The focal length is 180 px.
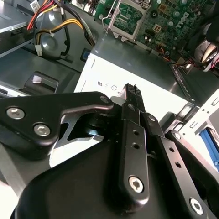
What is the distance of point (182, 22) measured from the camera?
287 millimetres

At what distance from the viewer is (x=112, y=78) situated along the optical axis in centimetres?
20.6

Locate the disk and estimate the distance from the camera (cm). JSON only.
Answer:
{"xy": [213, 153], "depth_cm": 32.8}

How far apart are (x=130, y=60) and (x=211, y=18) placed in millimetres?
121

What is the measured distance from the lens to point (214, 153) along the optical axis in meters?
0.325

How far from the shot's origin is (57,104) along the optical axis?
91mm

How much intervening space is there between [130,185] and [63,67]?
324 millimetres

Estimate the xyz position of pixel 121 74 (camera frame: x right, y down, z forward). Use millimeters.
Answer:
(14, -40, 202)

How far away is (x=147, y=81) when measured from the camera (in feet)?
0.671

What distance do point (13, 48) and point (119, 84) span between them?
17.9cm

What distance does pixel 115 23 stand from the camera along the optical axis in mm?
290

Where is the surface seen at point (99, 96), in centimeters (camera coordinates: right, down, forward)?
(-0.6, -0.9, 11.6)

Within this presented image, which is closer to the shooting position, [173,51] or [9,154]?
[9,154]

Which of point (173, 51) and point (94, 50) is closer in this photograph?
point (94, 50)

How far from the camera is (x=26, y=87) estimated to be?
22.1cm

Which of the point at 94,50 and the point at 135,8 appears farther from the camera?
the point at 135,8

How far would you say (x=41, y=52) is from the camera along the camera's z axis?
0.341 meters
